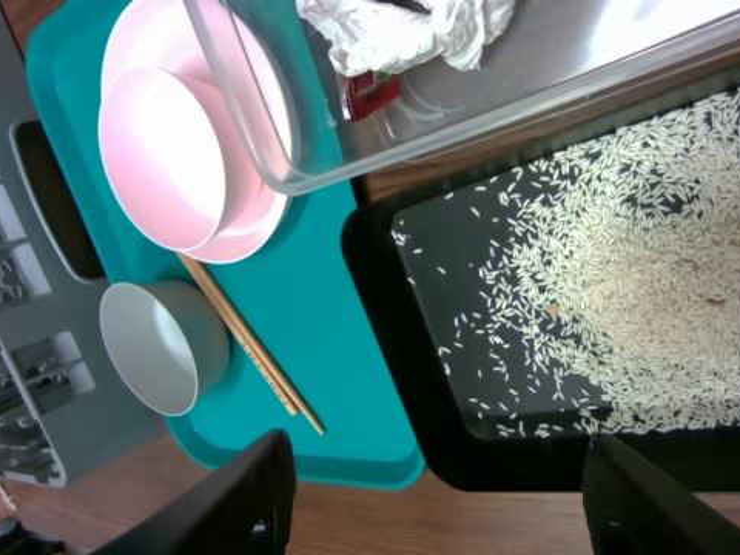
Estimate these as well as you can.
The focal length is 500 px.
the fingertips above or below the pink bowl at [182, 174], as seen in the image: below
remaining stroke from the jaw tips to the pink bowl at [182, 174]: 30.8 centimetres
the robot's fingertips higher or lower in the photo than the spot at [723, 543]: higher
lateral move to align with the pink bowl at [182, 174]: left by 19.8 centimetres
